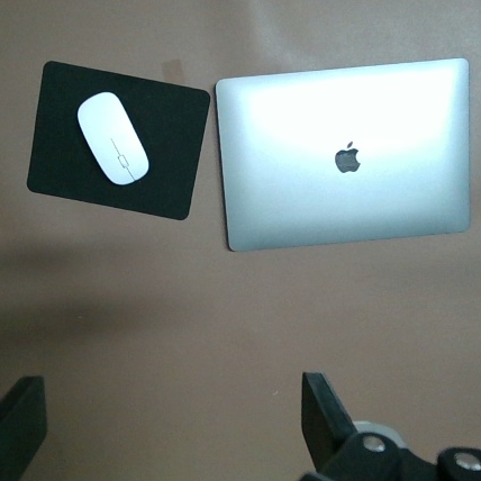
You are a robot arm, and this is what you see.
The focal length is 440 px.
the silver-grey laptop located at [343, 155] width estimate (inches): 8.2
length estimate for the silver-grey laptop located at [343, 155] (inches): 11.9
